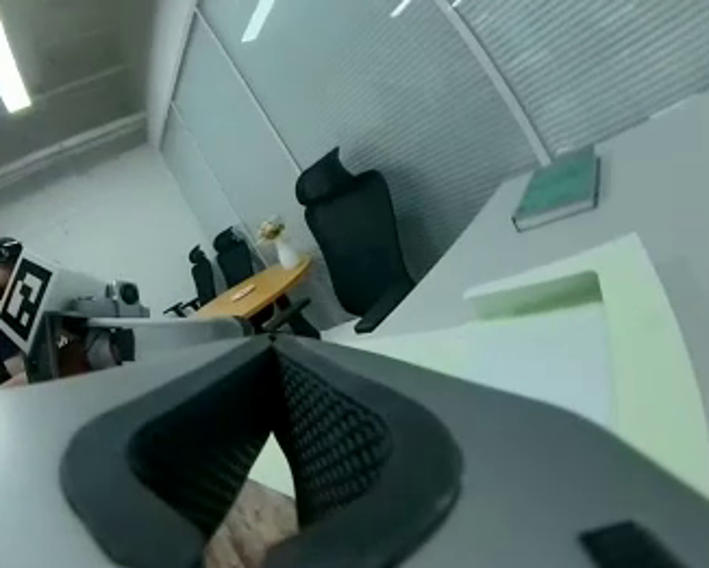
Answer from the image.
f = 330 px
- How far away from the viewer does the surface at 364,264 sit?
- 139 cm
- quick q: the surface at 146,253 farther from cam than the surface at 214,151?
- yes
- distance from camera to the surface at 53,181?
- 268 cm
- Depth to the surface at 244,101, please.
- 164 cm
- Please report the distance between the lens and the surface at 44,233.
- 269 cm
